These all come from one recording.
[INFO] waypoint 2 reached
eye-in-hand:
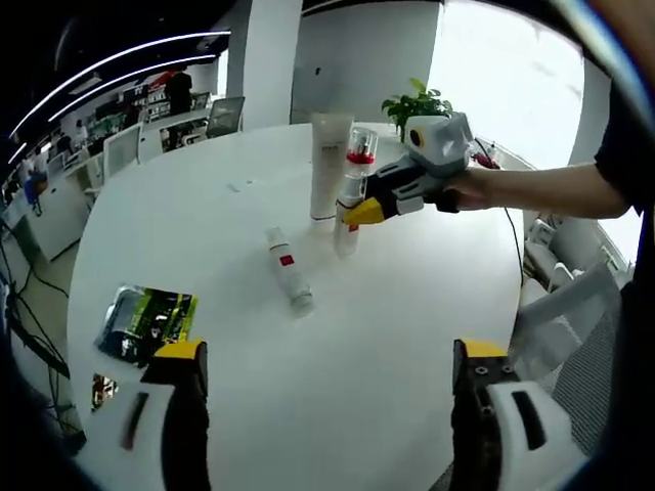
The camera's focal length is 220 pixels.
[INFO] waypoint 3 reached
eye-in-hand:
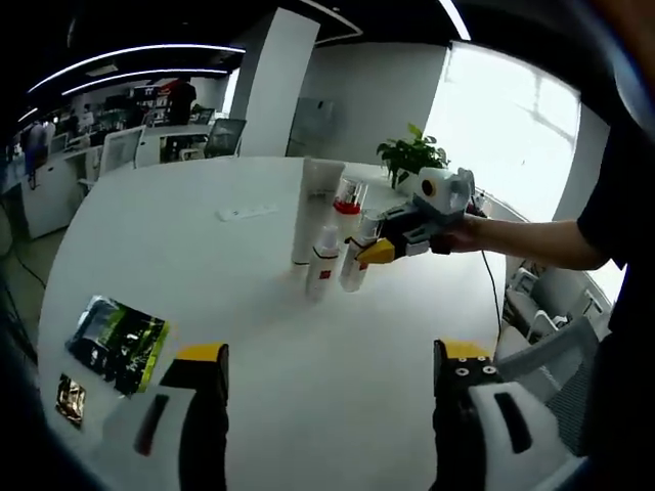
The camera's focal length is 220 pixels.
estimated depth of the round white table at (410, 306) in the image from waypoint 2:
26.2cm
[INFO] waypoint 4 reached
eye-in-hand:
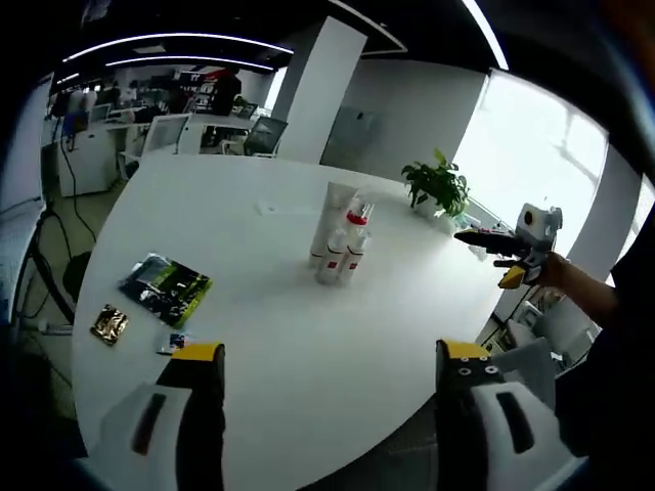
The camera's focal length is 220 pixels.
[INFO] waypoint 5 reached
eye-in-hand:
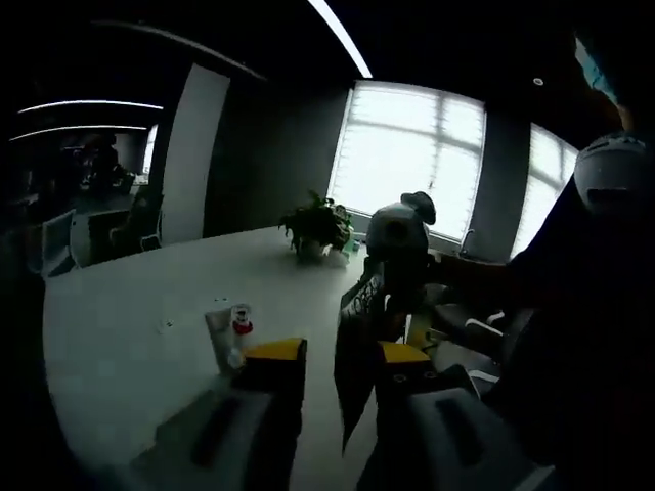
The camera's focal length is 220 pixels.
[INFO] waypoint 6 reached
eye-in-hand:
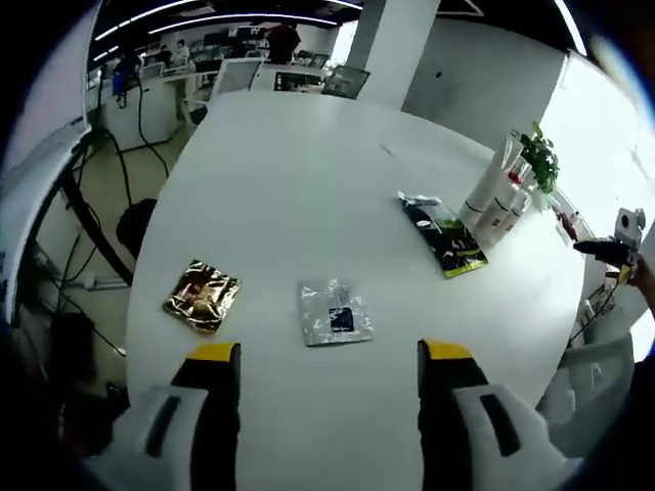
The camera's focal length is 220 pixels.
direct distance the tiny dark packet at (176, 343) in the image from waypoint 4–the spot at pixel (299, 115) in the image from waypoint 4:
294.4cm
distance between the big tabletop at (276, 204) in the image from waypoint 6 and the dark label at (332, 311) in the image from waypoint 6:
15.5cm
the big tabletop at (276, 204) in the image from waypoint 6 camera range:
26.8cm
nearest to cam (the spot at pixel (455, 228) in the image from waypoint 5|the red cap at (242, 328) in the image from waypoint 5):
The red cap at (242, 328) in the image from waypoint 5
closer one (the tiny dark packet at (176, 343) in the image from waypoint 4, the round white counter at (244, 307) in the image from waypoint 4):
The tiny dark packet
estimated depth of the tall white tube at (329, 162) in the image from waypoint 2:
27.1cm
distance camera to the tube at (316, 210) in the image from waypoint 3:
28.0cm
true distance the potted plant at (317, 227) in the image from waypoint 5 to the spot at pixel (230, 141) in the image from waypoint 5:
308.0cm
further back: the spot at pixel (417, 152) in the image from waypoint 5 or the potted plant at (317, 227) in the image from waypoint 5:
The spot at pixel (417, 152) in the image from waypoint 5
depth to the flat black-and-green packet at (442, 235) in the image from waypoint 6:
29.4cm
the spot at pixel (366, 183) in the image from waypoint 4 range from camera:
124.7cm
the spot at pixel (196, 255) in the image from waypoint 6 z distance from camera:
19.5cm
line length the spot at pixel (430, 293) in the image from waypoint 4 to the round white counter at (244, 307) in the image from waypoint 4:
45.2cm
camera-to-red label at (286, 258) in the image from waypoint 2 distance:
26.2cm
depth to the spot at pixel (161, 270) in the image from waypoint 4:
29.9cm
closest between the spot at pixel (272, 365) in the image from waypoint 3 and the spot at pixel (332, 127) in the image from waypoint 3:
The spot at pixel (272, 365) in the image from waypoint 3
